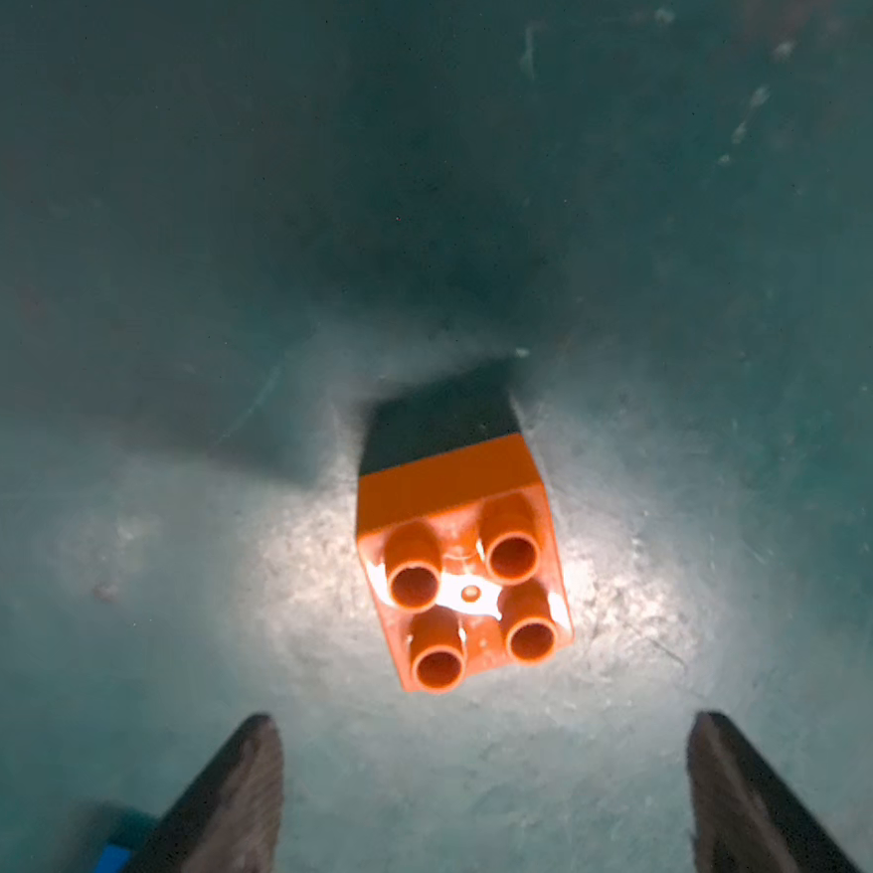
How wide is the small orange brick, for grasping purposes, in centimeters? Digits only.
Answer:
3.1
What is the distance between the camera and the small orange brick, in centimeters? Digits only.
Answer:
10.8
